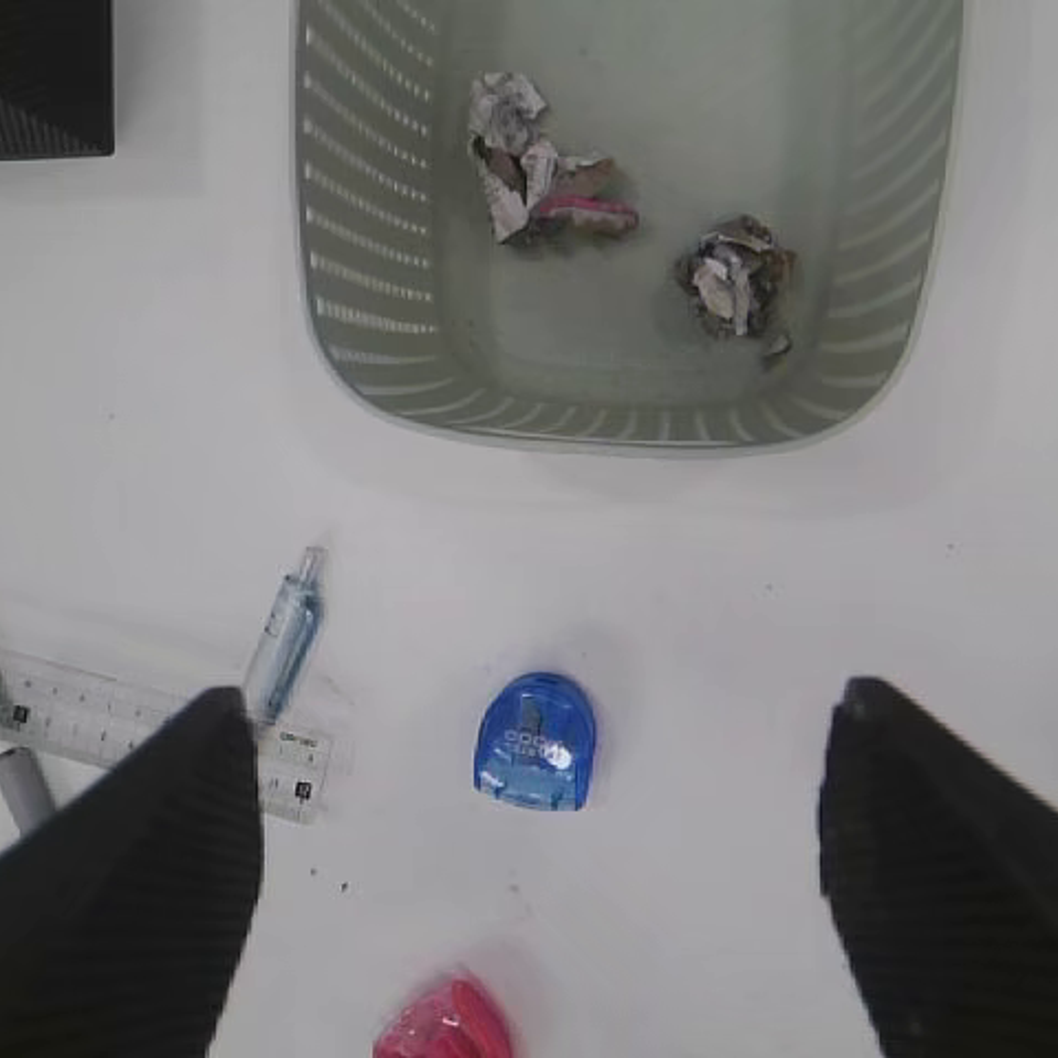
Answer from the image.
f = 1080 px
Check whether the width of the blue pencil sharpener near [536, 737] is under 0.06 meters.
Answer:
yes
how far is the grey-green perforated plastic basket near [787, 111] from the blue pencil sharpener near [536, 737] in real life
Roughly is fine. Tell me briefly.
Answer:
approx 0.21 meters
